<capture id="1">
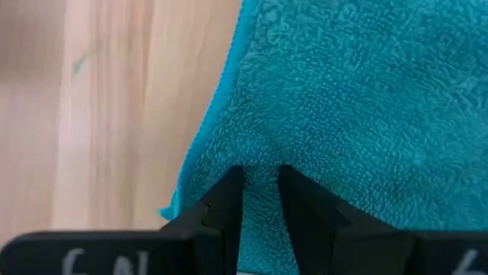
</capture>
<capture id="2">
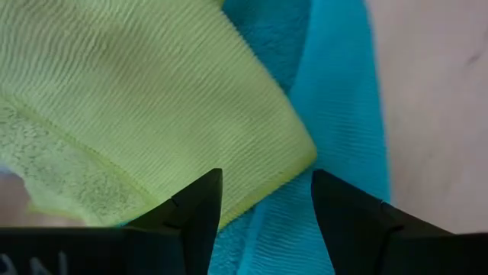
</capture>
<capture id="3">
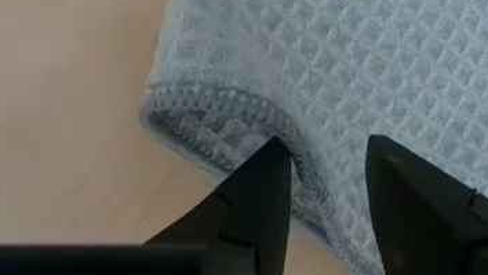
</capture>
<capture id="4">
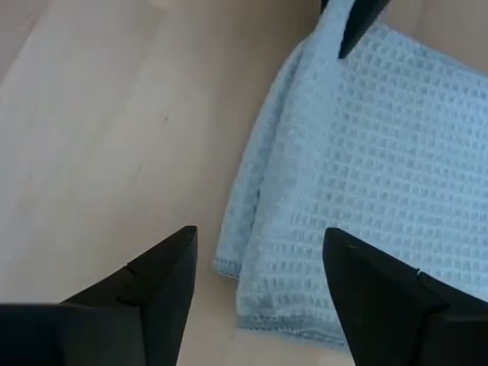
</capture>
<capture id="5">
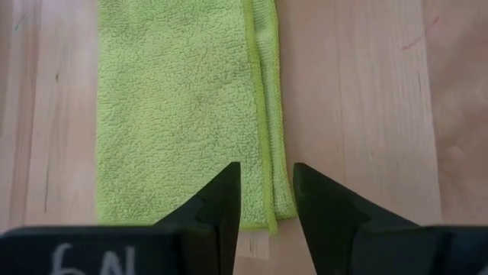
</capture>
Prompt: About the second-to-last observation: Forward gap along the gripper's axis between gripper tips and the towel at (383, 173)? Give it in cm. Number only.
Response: 7.5

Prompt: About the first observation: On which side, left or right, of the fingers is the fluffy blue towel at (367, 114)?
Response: right

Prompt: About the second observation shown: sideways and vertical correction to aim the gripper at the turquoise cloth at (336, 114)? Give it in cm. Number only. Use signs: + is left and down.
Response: [-3.1, -2.8]

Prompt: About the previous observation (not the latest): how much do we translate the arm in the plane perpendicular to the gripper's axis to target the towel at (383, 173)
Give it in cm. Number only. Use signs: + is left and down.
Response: [-7.2, -0.1]

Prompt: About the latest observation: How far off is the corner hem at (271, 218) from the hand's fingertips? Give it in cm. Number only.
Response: 5.5

